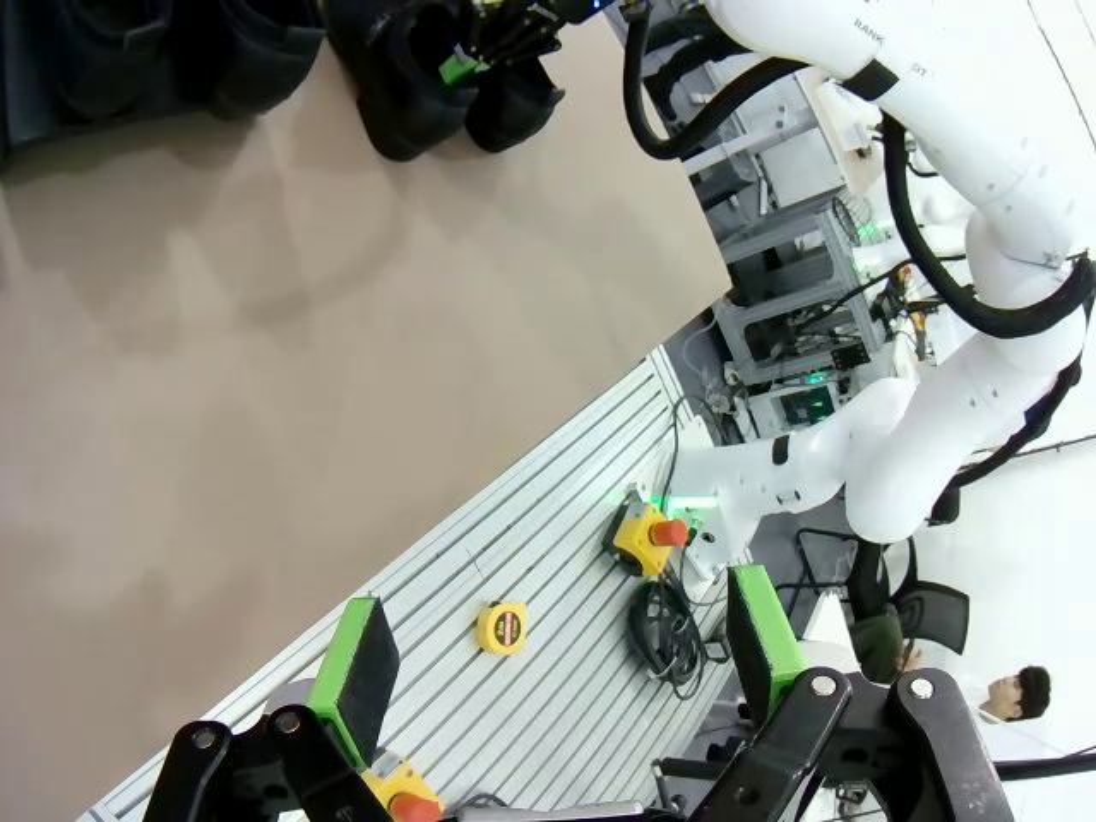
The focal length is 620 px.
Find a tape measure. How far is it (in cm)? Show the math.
Pixel: (504, 620)
Endpoints: (501, 603), (501, 655)
Size in the image = 655 - 603 = 52 px
True size: about 5.9 cm
Distance = focal length * true size / size in the image = 620 * 5.9 / 52 = 70.3 cm
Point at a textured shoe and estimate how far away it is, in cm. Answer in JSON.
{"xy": [105, 50], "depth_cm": 21.7}
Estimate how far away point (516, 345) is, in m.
0.599
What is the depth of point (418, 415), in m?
0.505
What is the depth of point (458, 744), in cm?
62.5
